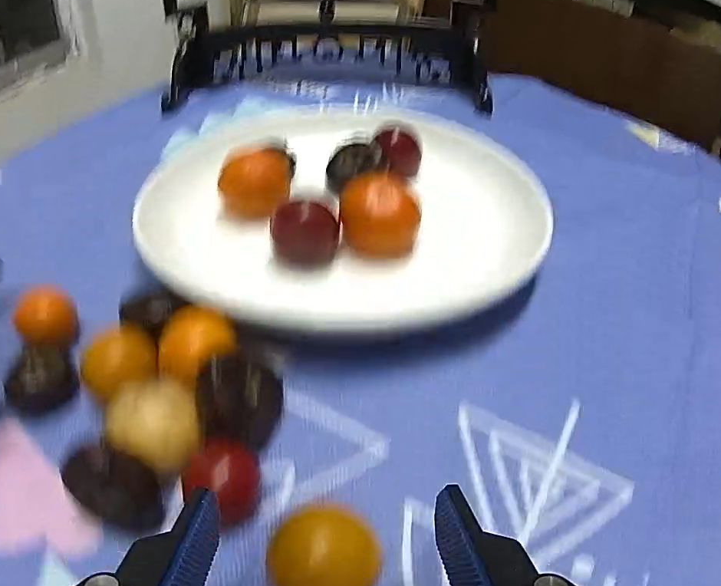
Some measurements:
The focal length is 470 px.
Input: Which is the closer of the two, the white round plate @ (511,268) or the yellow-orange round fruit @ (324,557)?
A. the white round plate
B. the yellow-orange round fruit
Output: B
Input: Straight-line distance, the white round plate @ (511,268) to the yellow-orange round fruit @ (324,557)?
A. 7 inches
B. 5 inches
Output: A
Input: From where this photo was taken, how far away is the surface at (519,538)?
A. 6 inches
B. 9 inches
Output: A
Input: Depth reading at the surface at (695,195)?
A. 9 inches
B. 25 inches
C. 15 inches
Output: C
